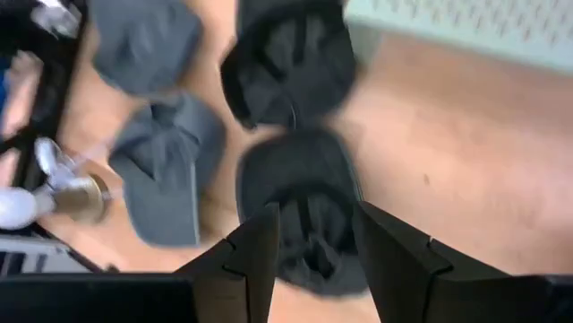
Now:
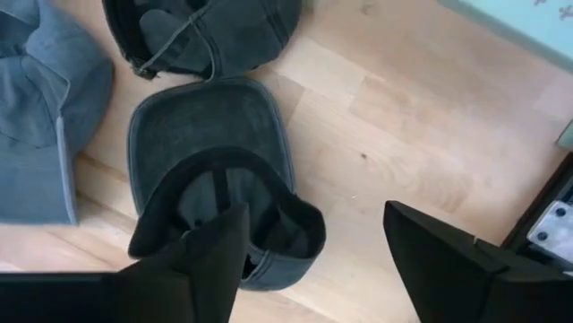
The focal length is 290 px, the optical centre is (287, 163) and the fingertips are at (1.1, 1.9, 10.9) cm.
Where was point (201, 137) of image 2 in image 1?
[288, 173]
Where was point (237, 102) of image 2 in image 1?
[314, 144]
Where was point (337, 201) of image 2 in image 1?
[406, 218]
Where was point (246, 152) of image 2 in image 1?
[322, 182]
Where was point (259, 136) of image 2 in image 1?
[332, 169]
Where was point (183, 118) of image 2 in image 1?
[275, 160]
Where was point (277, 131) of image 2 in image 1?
[347, 163]
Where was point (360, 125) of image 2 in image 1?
[419, 151]
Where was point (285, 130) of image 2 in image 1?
[353, 162]
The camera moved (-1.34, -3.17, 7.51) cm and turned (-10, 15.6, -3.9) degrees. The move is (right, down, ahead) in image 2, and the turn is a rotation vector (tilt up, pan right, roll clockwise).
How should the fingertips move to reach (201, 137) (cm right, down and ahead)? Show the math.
In image 1: (288, 173)
Lens distortion: small
Without the rotation = (288, 173) rotated by (10, -15.6, 3.9) degrees = (208, 118)
Disparity in y = 118 − 137 = -19 px
Pixels from centre = 118 − 163 = -45 px
Depth = (focal length × move down − pixels from centre × move ahead) / disparity = (290 × (-3.17) − (-45) × 7.51) / (-19) = (-919.3 − (-337.95)) / (-19) = -581.35 / (-19) = 30.6 cm
Right of the camera = (x − centre x) × depth / focal length = (201 − 287) × 30.6 / 290 = -9.1 cm
Down from the camera = (y − centre y) × depth / focal length = (137 − 163) × 30.6 / 290 = -2.7 cm
From the fingertips = (right, down, depth) − fingertips = (-9.1, -2.7, 30.6) − (1.1, 1.9, 10.9) = (-10.2, -4.6, 19.7) cm
Between the fingers? no
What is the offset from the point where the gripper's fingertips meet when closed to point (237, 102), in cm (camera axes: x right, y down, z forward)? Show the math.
In image 1: (314, 144)
Lens distortion: small
Without the rotation = (314, 144) rotated by (10, -15.6, 3.9) degrees = (237, 90)
Disparity in y = 90 − 102 = -12 px
Pixels from centre = 90 − 163 = -73 px
Depth = (focal length × move down − pixels from centre × move ahead) / disparity = (290 × (-3.17) − (-73) × 7.51) / (-12) = (-919.3 − (-548.23)) / (-12) = -371.07 / (-12) = 30.9 cm
Right of the camera = (x − centre x) × depth / focal length = (237 − 287) × 30.9 / 290 = -5.3 cm
Down from the camera = (y − centre y) × depth / focal length = (102 − 163) × 30.9 / 290 = -6.5 cm
From the fingertips = (right, down, depth) − fingertips = (-5.3, -6.5, 30.9) − (1.1, 1.9, 10.9) = (-6.4, -8.4, 20.0) cm
Between the fingers? no
